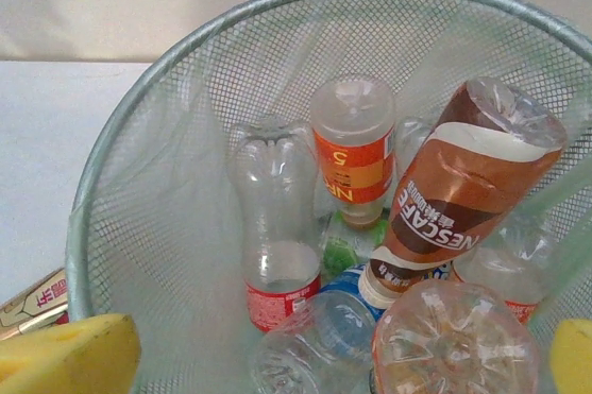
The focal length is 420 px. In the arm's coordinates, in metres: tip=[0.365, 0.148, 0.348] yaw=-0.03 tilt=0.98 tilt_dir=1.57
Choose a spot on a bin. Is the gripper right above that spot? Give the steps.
Bin: at (159, 176)
Going straight down, the gripper lands at: (351, 370)
Offset right in the image ≈ -0.100 m
Offset up in the image ≈ 0.095 m
Image right, in the arm's axes = (cos(yaw), sin(yaw)) = (cos(-0.03), sin(-0.03)) = (1.000, -0.030)
Image up, in the arm's axes = (-sin(yaw), cos(yaw)) = (0.030, 1.000)
Move = offset right * image right + offset up * image up = -0.100 * (1.000, -0.030) + 0.095 * (0.030, 1.000) = (-0.097, 0.098) m
New position = tip + move = (0.365, 0.148) + (-0.097, 0.098) = (0.268, 0.246) m
Length of the move = sqrt((-0.097)^2 + 0.098^2) = 0.138 m
Lined up (within 0.02 m)? 0.138 >= 0.02, so no
